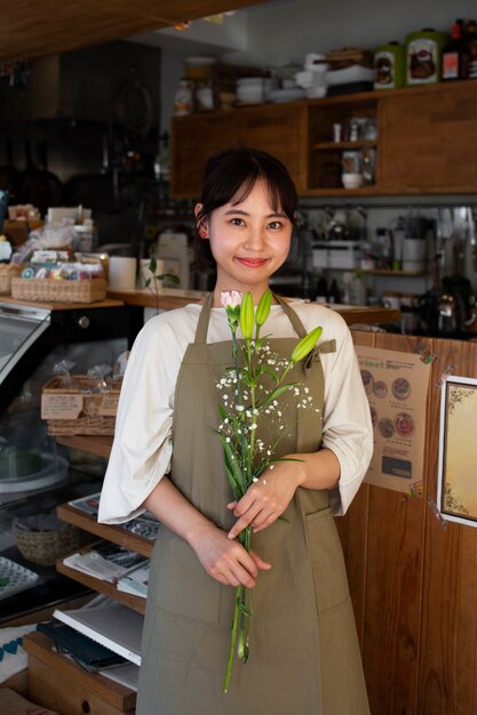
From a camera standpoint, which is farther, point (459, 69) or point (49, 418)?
point (459, 69)

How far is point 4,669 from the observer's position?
255cm

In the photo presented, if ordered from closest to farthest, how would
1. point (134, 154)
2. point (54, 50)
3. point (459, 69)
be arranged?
1. point (54, 50)
2. point (459, 69)
3. point (134, 154)

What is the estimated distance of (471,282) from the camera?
5145mm

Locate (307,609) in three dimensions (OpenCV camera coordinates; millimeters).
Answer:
(127, 465, 1655)

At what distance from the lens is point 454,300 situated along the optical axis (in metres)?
4.48

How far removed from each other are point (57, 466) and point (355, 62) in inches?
141

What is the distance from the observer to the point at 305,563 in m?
1.65

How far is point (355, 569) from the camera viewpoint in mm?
2262

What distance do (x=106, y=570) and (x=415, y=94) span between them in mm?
3580

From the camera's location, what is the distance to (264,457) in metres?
1.64

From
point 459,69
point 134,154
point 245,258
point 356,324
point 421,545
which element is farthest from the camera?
point 134,154

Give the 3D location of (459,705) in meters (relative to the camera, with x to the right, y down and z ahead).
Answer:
(0.51, 0.80, 2.06)

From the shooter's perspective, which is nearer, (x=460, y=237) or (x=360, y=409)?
(x=360, y=409)

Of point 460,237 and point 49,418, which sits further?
point 460,237

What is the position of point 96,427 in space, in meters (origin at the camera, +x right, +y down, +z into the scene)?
(-0.39, 0.19, 2.44)

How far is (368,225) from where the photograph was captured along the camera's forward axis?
570 cm

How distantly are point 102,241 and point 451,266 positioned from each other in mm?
2537

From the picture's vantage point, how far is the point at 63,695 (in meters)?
2.44

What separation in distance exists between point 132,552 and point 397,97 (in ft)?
11.5

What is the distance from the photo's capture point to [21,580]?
2.74 metres

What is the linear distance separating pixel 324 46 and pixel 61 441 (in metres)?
4.33

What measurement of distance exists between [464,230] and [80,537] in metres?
3.17
